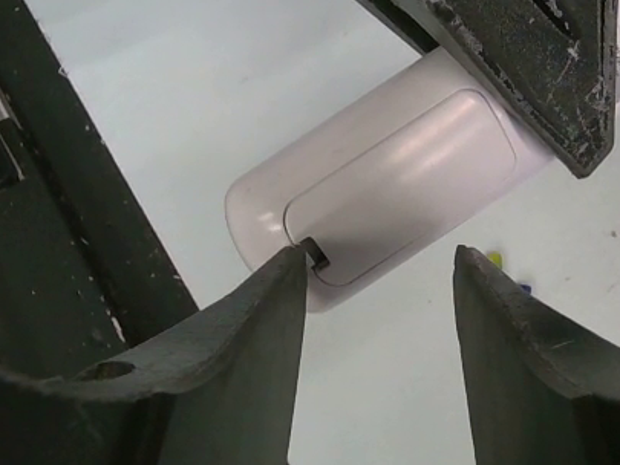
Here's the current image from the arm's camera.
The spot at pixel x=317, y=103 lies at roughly forty centimetres from the camera.
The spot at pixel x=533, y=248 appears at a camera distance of thirty-seven centimetres.
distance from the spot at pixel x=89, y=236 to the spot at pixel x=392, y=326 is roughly nineteen centimetres
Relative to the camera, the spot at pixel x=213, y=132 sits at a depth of thirty-nine centimetres.
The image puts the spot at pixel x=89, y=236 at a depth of thirty-seven centimetres.
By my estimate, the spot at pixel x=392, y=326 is thirty-six centimetres from the camera.
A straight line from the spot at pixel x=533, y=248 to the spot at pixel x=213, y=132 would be twenty-two centimetres long.
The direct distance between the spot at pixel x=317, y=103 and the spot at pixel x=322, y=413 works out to nineteen centimetres.
